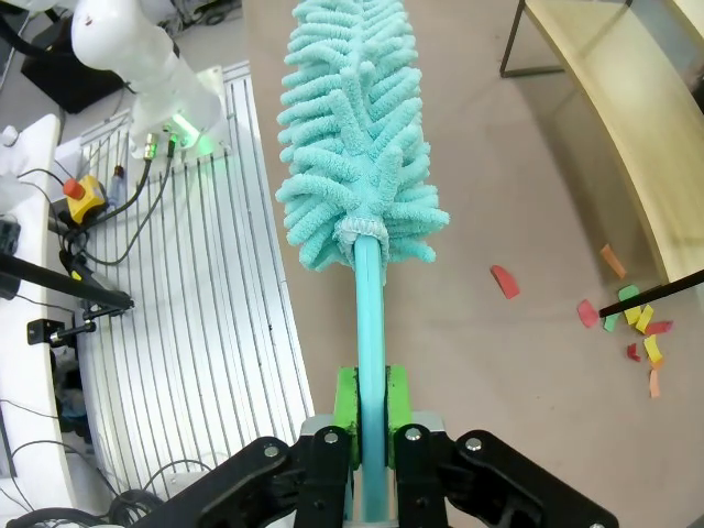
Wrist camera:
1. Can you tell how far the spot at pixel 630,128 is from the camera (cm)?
The camera is 34.4 centimetres from the spot at pixel 630,128.
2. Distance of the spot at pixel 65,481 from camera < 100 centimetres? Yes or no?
yes
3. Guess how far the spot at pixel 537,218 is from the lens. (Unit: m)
It's roughly 0.496 metres from the lens.
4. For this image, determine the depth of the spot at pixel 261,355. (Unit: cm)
Maybe 64.0 centimetres.
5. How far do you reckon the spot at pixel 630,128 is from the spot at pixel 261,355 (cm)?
roughly 62.4 centimetres
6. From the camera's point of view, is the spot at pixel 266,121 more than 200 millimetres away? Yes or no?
yes
